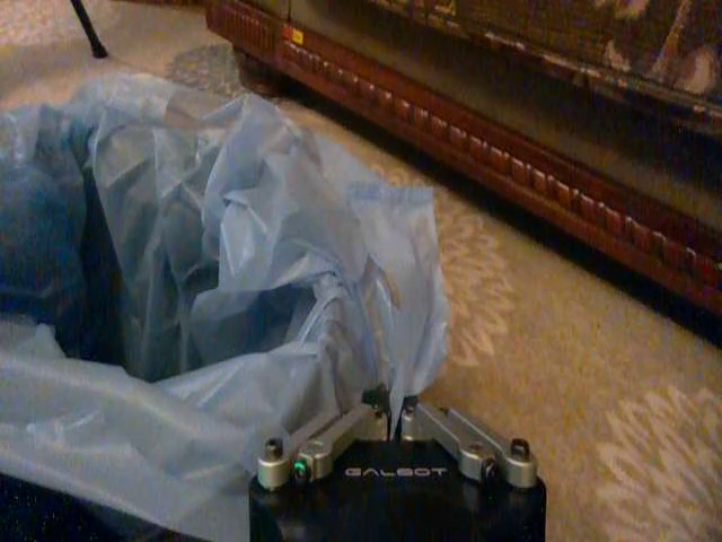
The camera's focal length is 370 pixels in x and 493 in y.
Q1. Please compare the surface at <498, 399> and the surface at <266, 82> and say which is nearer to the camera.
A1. the surface at <498, 399>

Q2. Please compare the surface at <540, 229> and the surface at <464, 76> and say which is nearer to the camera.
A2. the surface at <464, 76>

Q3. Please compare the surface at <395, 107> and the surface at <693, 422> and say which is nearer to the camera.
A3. the surface at <693, 422>

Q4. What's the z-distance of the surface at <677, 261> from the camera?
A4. 54.7 cm

